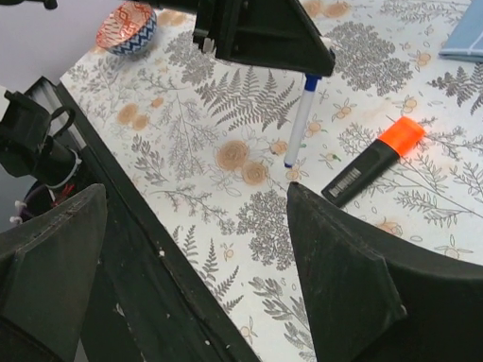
the bright orange cap est. width = 3.2 cm.
